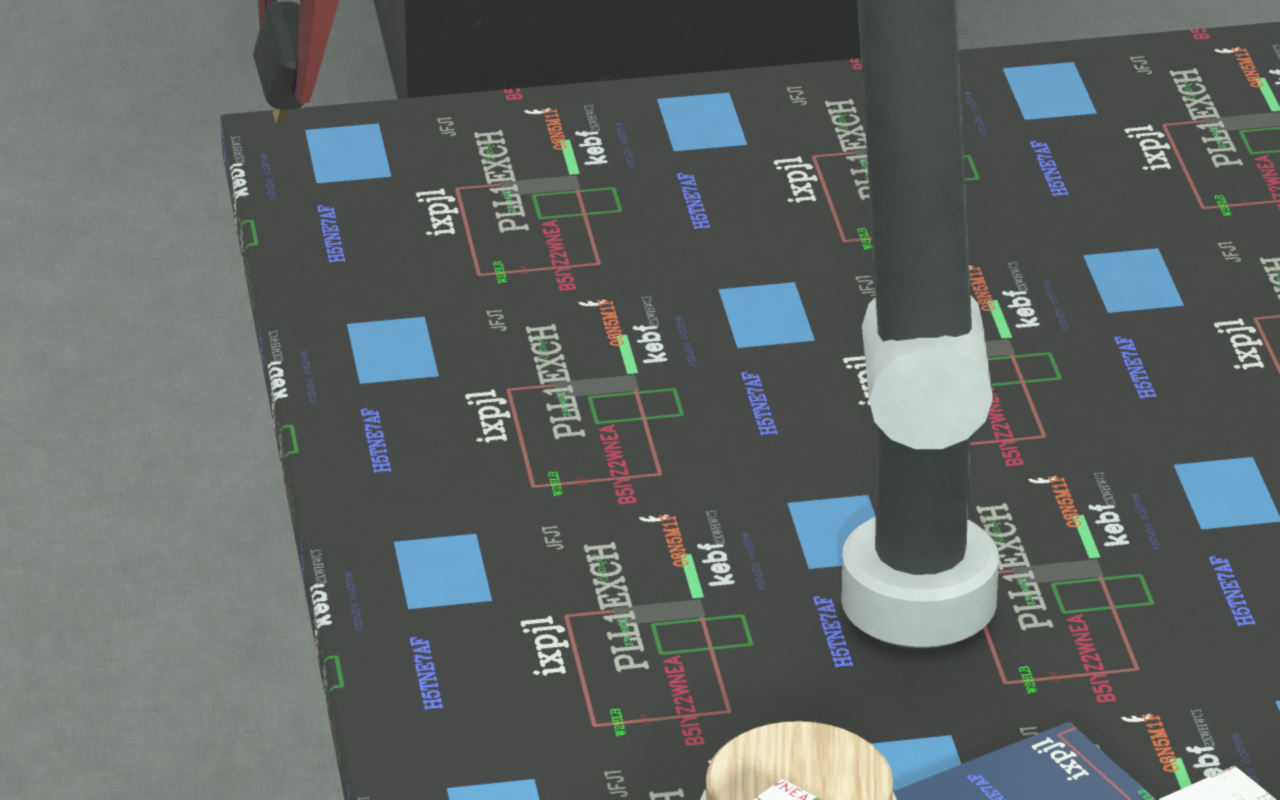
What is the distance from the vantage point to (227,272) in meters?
4.530

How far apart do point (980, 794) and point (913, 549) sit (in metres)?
0.209

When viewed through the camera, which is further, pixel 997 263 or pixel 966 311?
pixel 997 263

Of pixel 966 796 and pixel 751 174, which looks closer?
pixel 966 796

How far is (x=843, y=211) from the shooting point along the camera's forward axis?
9.469ft

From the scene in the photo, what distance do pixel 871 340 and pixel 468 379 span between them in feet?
1.049

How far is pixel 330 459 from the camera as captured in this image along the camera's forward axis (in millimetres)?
2694

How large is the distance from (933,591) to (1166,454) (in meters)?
0.209

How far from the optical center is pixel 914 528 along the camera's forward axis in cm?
253.6

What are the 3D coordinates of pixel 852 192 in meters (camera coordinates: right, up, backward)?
(0.116, 0.113, -2.902)

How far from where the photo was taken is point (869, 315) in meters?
2.519

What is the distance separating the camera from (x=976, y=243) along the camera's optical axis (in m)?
2.859

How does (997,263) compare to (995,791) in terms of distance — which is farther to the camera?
(997,263)

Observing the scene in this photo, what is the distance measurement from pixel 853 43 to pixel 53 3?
29.93 inches

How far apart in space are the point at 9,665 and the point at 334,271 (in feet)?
4.280

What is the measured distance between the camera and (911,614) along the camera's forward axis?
2.545 meters

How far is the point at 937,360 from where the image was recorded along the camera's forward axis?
2470 mm

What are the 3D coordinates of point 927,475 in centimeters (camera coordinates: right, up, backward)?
(13.6, -3.6, -251.8)

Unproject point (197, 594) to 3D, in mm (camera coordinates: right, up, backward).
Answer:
(-345, -152, -4148)

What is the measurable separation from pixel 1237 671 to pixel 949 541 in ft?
0.496

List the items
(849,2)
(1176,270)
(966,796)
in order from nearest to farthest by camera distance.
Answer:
(966,796)
(1176,270)
(849,2)

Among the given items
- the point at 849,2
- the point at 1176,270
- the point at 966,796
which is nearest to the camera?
the point at 966,796

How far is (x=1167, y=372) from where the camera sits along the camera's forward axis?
275.6 cm
